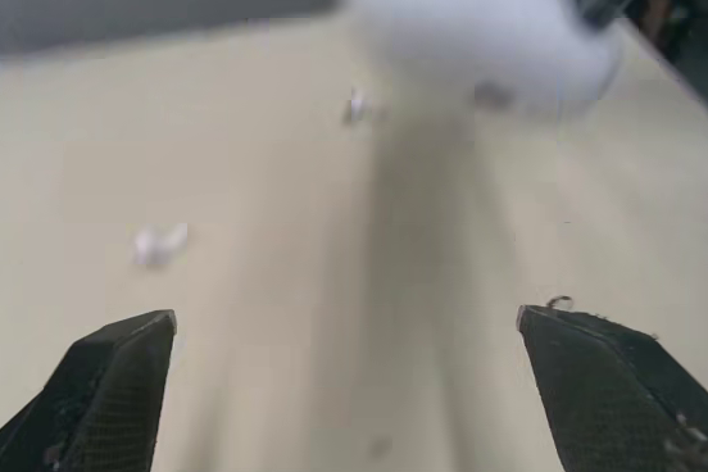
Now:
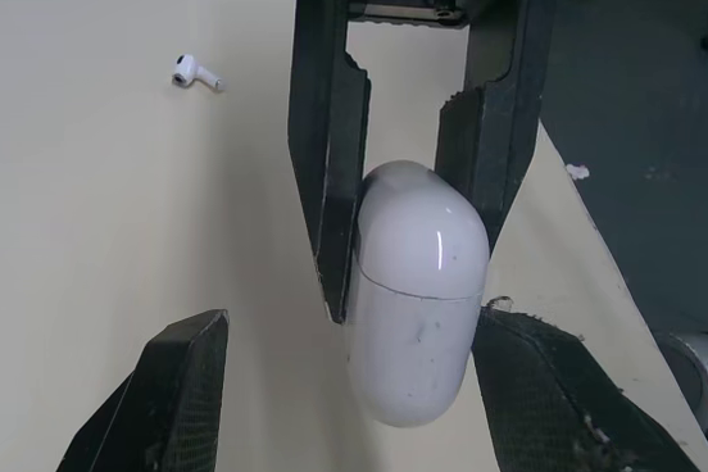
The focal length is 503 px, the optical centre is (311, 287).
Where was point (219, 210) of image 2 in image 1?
[386, 227]
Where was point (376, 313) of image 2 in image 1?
moved
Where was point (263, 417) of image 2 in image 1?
[435, 368]
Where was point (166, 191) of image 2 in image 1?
[341, 218]
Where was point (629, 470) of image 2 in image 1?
on the gripper
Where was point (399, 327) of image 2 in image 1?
moved
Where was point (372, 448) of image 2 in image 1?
hidden
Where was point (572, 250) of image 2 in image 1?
out of view
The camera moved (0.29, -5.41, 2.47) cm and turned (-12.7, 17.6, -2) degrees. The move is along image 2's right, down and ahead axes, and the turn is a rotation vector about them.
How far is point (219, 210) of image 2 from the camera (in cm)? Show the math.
Match in image 1: (386, 227)
Lens distortion: small
Corrected for the turn = (386, 227) rotated by (12.7, -17.6, 2) degrees = (234, 108)
Shift in y = 108 - 210 = -102 px
Pixels from centre = 108 - 287 = -179 px
Depth = (focal length * move down - pixels from centre * move ahead) / shift = (503 * (-5.41) - (-179) * 2.47) / (-102) = (-2721.23 - (-442.13)) / (-102) = -2279.1 / (-102) = 22.3 cm
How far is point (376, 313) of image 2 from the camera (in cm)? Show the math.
Match in image 1: it moved, so can't triangulate
Estimated depth ~ 8.1 cm
